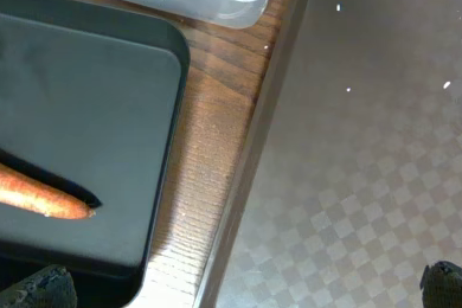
Input: The black tray seen at (57, 70) sideways from the fingers: how far?
[1] 135 millimeters to the left
[2] 135 millimeters to the right
Output: 1
Input: After going 500 millimeters forward, am I still short of the black tray seen at (57, 70)?
[1] No
[2] Yes
Output: 1
